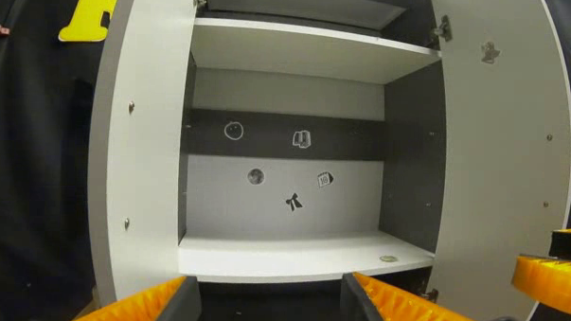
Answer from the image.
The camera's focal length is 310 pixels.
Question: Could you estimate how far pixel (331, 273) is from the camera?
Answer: 18.2 in

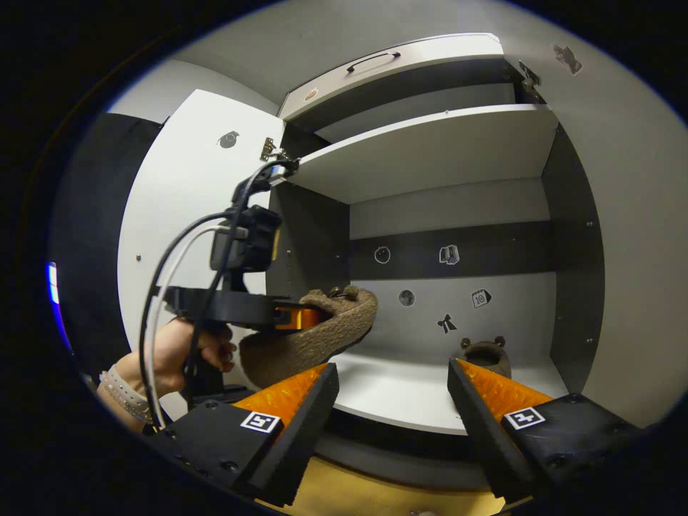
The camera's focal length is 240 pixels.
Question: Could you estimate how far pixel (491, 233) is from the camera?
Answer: 15.7 in

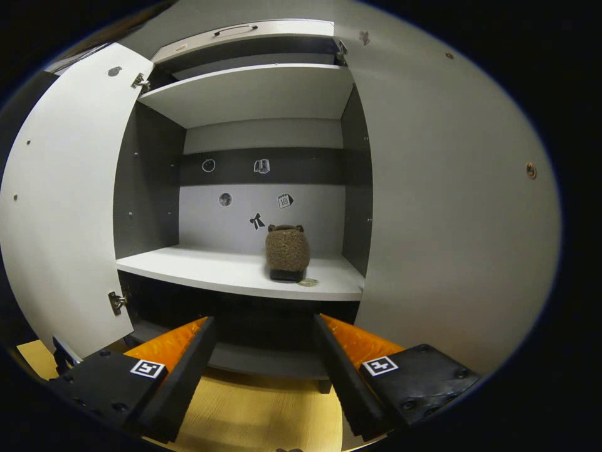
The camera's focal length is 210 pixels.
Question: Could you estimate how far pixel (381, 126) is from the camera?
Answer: 8.1 in

